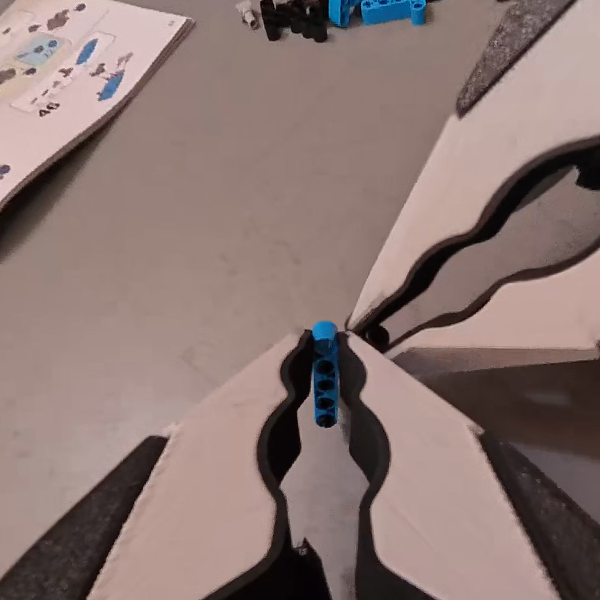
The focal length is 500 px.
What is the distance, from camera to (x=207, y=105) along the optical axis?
0.279 metres

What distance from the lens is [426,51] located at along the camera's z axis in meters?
0.267

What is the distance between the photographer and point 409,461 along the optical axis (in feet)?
0.274

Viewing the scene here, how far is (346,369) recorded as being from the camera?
0.124 meters

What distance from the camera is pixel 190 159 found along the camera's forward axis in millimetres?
262

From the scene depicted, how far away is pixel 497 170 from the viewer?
115 mm

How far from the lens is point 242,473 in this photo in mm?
82

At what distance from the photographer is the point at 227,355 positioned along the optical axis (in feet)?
0.657
